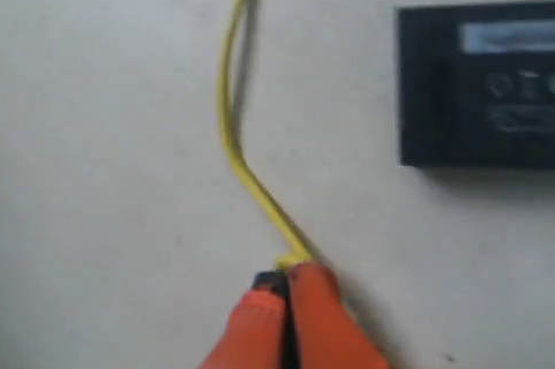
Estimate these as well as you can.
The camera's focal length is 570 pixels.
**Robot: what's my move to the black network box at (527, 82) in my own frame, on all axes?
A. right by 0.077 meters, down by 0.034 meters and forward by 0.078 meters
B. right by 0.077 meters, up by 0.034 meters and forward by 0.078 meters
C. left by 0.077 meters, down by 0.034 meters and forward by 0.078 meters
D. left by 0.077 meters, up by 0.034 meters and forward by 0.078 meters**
B. right by 0.077 meters, up by 0.034 meters and forward by 0.078 meters

